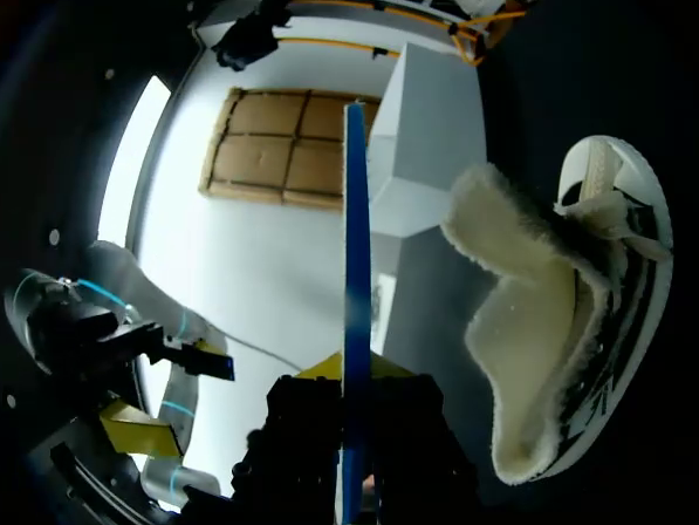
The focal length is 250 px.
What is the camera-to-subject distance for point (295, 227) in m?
1.51

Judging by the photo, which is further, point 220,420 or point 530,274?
point 220,420

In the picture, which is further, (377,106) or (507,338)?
(377,106)

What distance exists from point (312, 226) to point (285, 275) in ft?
1.15

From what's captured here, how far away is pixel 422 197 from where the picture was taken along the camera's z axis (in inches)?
13.01

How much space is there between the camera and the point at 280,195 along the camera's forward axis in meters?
1.37

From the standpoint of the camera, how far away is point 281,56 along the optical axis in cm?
147.2

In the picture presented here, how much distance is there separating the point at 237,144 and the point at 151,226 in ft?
3.13

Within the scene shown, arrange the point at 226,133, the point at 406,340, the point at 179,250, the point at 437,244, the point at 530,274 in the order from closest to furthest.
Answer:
the point at 530,274 → the point at 437,244 → the point at 406,340 → the point at 226,133 → the point at 179,250

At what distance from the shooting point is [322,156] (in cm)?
136.5

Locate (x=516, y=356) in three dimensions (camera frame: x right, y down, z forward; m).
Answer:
(0.109, 0.061, 0.126)

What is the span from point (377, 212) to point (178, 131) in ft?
6.60

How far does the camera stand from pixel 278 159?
1364 millimetres

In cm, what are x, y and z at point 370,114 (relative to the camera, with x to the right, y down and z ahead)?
(12.9, -93.8, 137.0)

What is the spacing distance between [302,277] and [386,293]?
0.55 m

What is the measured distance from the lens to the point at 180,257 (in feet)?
4.86

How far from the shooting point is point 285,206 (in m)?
1.51
